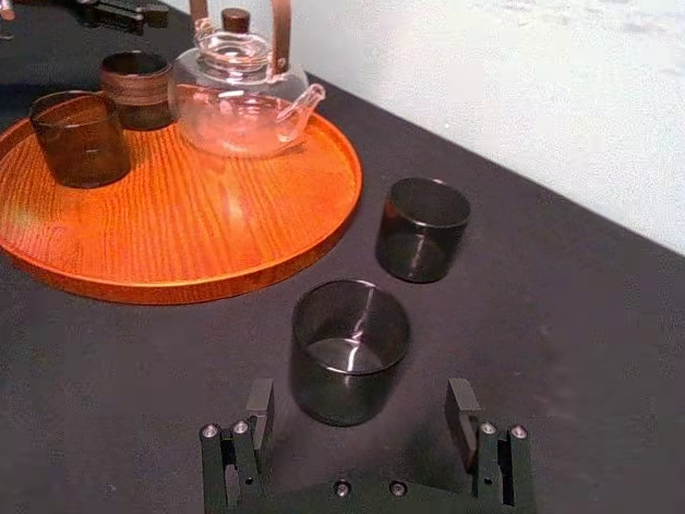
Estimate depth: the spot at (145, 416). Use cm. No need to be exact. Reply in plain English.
From the lens, the spot at (145, 416) is about 24 centimeters away.

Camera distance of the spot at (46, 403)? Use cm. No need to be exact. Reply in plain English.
The depth of the spot at (46, 403) is 24 centimeters.

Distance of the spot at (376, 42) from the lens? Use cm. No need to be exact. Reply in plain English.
Seen from the camera, the spot at (376, 42) lies at a depth of 55 centimeters.

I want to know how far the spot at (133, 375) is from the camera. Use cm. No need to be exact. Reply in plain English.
Judging by eye, the spot at (133, 375) is 25 centimeters from the camera.

